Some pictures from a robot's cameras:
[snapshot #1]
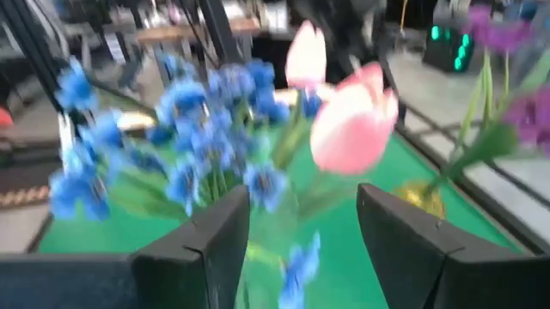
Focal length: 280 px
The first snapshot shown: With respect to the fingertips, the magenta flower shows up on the right side of the frame.
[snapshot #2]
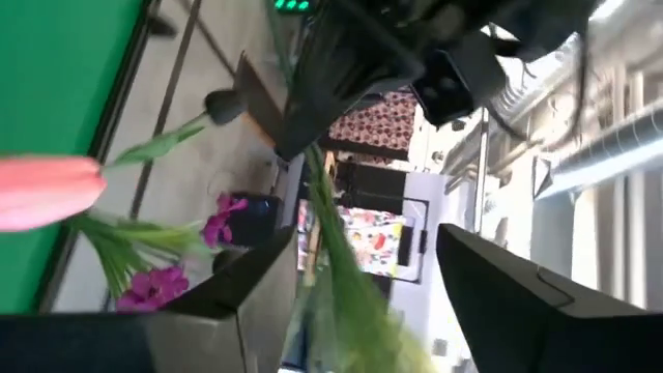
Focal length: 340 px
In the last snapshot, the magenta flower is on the left.
